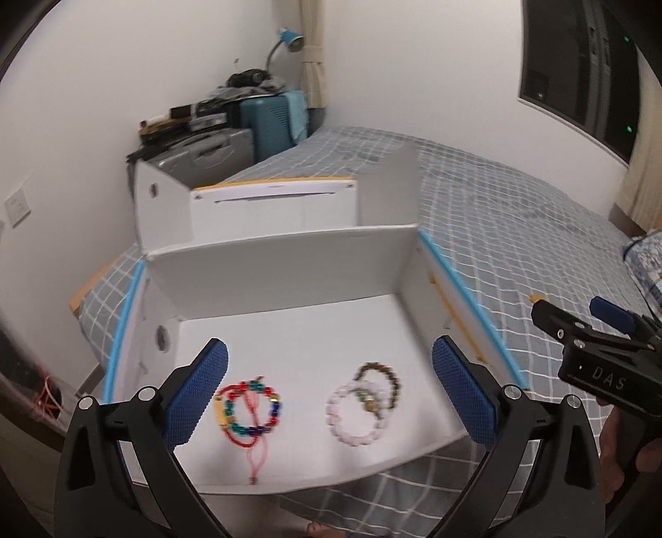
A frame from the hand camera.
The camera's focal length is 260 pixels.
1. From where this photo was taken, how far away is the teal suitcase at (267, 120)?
87.3 centimetres
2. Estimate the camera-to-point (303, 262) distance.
29.8 centimetres
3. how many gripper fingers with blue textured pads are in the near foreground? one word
Two
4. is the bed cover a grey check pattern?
Yes, grey with pale lines
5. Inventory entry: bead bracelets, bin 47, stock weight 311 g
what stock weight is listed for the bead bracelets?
311 g
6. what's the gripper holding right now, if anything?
The gripper isn't holding anything; its jaws are open.
